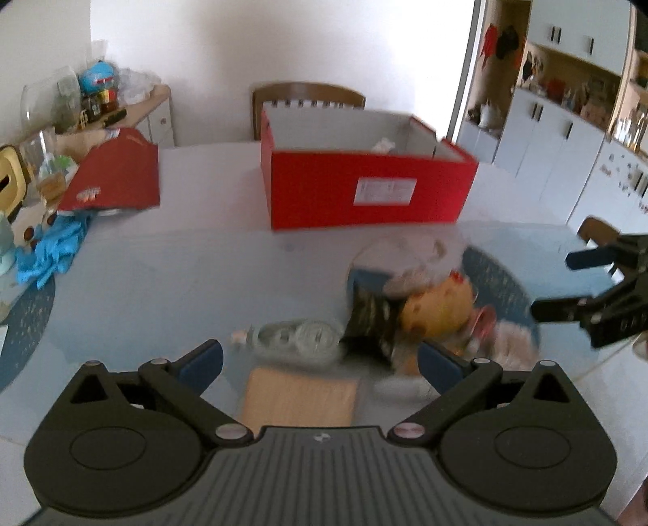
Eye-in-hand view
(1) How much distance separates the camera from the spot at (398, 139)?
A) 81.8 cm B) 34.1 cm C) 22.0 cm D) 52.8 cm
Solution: D
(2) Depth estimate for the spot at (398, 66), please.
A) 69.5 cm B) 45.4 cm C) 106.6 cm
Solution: C
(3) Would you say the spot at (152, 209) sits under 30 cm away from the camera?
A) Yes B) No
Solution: B
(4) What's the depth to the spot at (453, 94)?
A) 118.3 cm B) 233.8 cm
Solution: A
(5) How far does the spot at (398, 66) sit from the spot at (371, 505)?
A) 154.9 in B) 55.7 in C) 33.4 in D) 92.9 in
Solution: B
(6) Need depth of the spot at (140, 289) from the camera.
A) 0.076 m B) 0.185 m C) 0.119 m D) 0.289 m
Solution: D
